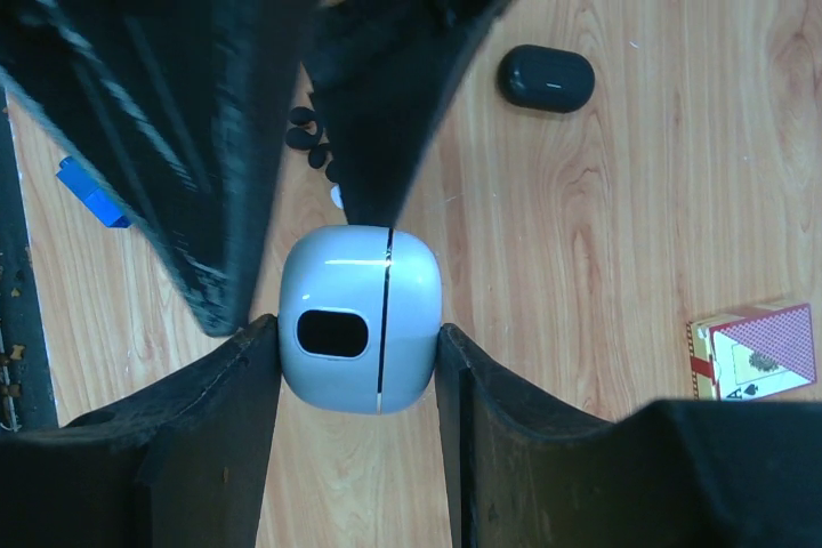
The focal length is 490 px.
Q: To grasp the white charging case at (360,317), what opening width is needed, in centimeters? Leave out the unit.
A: 4.2
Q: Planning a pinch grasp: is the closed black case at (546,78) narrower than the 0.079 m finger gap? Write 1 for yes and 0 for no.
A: 1
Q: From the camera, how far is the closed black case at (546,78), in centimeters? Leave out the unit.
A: 31.3
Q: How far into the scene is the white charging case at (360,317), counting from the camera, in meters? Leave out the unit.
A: 0.125
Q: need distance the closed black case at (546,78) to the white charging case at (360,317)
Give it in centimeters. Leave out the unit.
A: 25.7
